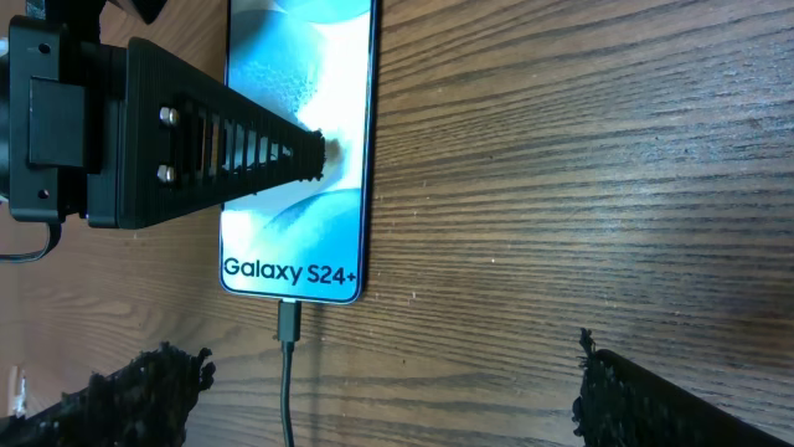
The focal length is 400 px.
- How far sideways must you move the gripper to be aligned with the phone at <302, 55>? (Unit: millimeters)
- From here, 49 mm to the left.
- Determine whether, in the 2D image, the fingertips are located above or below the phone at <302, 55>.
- The fingertips appear below the phone at <302, 55> in the 2D image.
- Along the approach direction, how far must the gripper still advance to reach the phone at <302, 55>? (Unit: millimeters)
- Approx. 156 mm.
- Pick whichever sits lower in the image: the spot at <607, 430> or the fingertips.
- The spot at <607, 430> is lower in the image.
